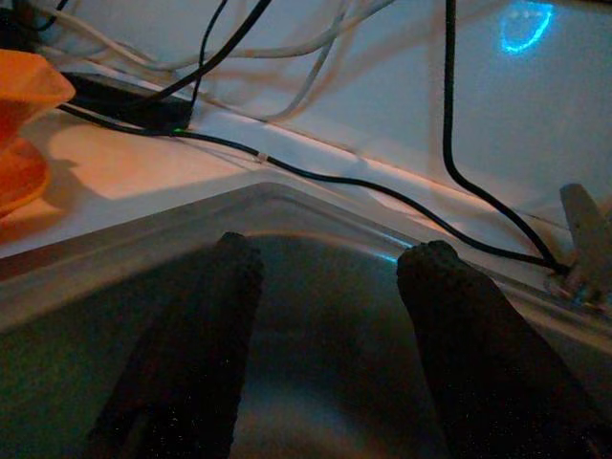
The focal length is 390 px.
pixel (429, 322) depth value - 8.6 centimeters
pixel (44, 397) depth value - 15.8 centimeters
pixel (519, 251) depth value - 32.1 centimeters
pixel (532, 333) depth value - 6.8 centimeters
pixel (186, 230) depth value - 23.7 centimeters
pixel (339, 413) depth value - 31.2 centimeters
